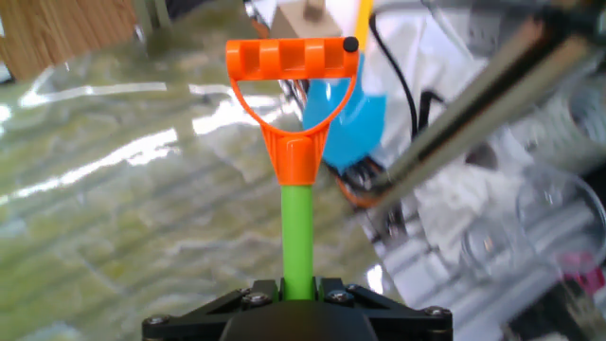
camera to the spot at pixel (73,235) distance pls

0.438 metres

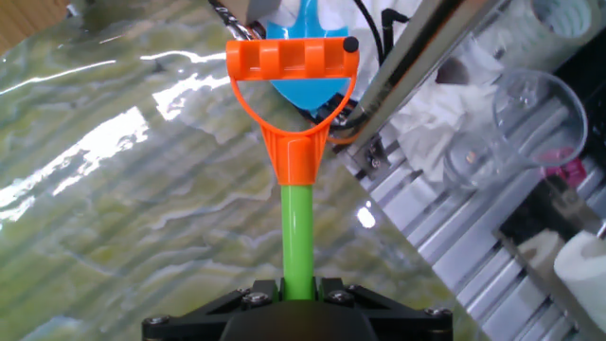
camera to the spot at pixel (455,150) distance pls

0.492 metres

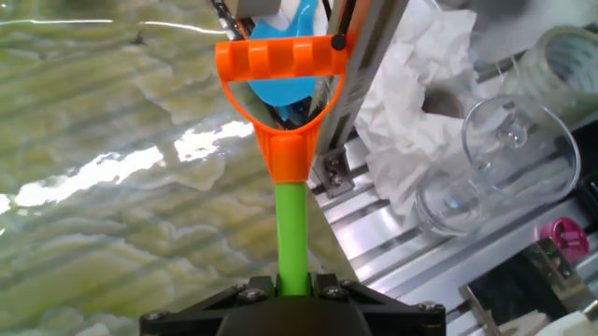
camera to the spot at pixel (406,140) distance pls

0.415 metres

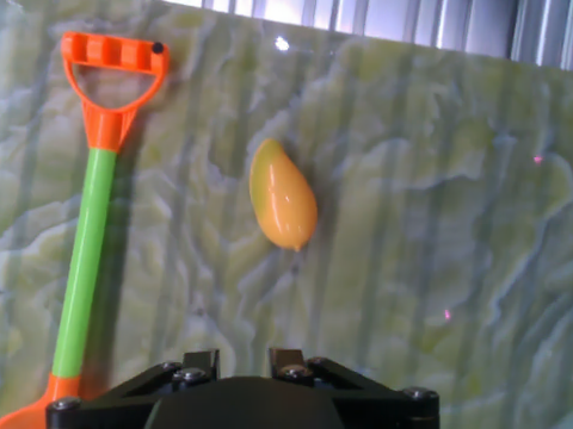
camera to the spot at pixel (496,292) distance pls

0.433 metres

